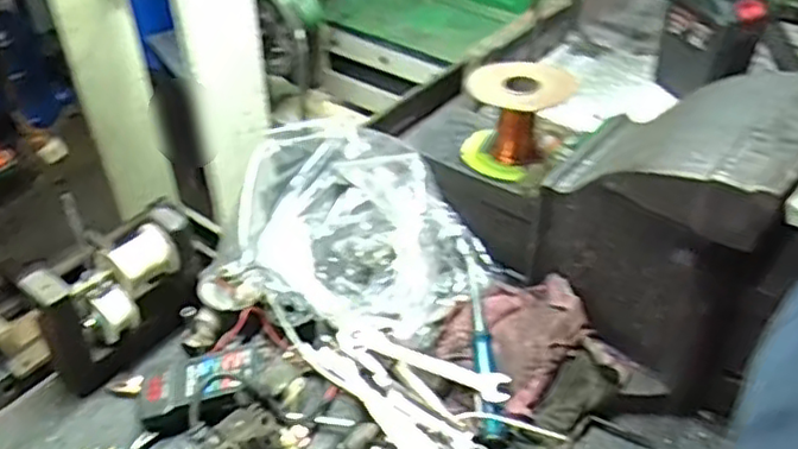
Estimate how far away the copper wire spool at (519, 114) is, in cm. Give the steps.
Edges: (515, 61), (515, 182)
Real span parallel to the image plane ≈ 11.8 cm
Span in pixels = 182 − 61 = 121 px
Focal length ≈ 750 px
Depth = focal length × real span / span in pixels = 750 × 11.8 / 121 = 73.1 cm
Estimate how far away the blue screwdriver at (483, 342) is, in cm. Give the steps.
Edges: (464, 241), (499, 442)
Real span parallel to the image plane ≈ 19.4 cm
Span in pixels = √((499 − 464)² + (442 − 241)²) = 204 px
Depth = focal length × real span / span in pixels = 750 × 19.4 / 204 = 71.3 cm
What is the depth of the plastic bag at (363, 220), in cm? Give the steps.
Edges: (235, 257), (487, 257)
Real span parallel to the image plane ≈ 26.7 cm
Span in pixels = 487 − 235 = 252 px
Depth = focal length × real span / span in pixels = 750 × 26.7 / 252 = 79.5 cm
